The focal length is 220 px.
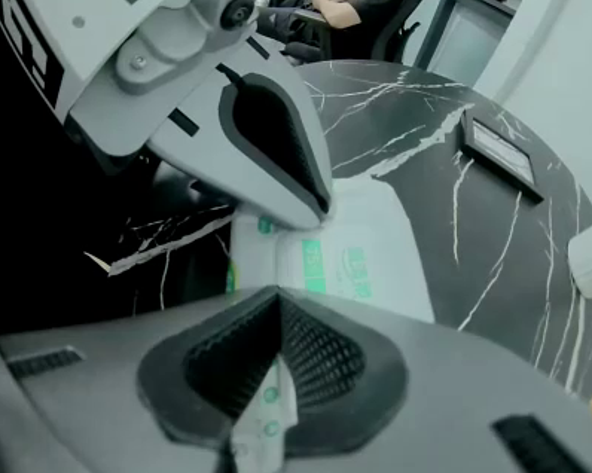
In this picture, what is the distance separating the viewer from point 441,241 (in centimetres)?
19.6

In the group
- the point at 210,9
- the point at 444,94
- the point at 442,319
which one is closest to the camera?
the point at 210,9

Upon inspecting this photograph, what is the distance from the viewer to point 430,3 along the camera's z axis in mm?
851

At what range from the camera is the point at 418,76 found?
1.084ft

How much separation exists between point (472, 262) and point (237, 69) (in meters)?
0.255

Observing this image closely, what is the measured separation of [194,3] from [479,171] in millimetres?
348

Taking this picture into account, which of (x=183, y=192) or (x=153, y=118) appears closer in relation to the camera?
(x=153, y=118)

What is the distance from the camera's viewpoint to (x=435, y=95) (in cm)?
30.7

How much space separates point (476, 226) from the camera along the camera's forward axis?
20.8cm

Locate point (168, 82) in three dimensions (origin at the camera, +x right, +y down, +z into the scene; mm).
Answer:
(-61, -70, 80)

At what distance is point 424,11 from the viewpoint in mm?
933

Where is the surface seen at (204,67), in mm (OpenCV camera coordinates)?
(-47, -84, 87)

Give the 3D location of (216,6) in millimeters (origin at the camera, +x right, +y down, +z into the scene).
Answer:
(-36, -101, 63)

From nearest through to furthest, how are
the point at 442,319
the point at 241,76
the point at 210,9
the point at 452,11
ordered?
the point at 210,9, the point at 241,76, the point at 442,319, the point at 452,11

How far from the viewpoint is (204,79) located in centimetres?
9.0

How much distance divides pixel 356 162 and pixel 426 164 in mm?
92

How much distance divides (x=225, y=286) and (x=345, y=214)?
9.7cm

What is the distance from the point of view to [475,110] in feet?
1.020

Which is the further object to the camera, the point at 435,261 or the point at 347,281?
the point at 435,261

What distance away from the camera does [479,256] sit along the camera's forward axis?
7.68 inches

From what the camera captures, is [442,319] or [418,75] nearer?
[442,319]

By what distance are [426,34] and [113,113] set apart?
185.1 centimetres

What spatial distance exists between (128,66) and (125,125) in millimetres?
27
